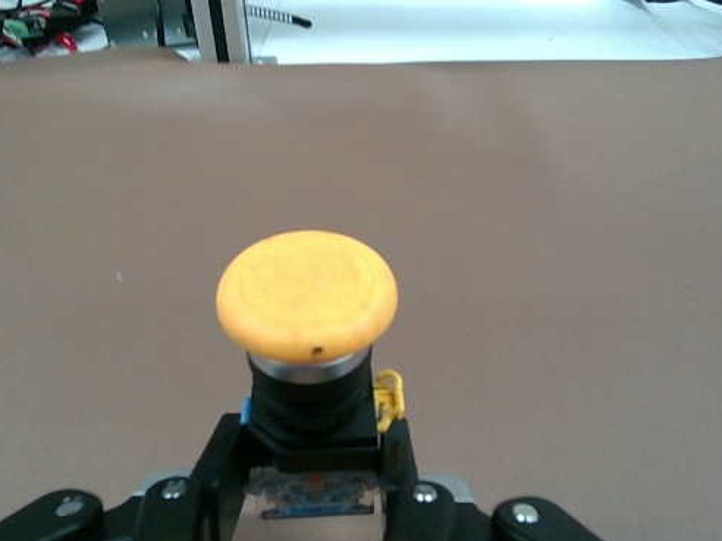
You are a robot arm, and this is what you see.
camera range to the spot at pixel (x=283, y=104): 0.45 meters
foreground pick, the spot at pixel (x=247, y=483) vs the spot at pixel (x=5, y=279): the spot at pixel (x=247, y=483)
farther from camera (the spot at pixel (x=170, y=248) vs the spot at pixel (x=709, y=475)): the spot at pixel (x=170, y=248)
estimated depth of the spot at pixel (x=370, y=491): 0.15 meters
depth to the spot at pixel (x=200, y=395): 0.24 meters
